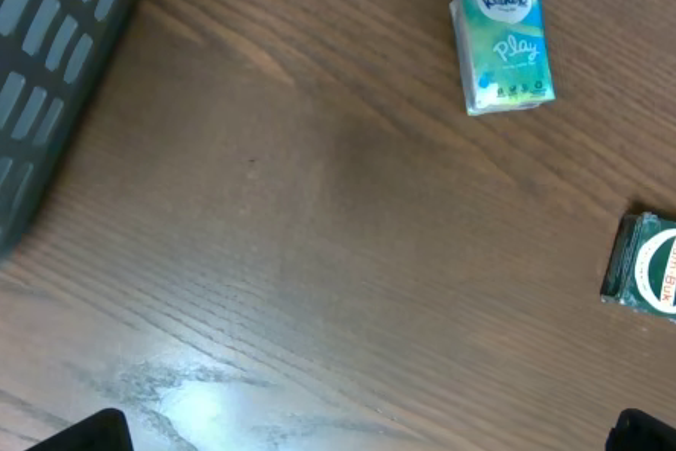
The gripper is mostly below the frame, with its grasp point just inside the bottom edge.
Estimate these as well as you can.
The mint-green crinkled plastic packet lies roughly 26.8 cm from the fingertips.
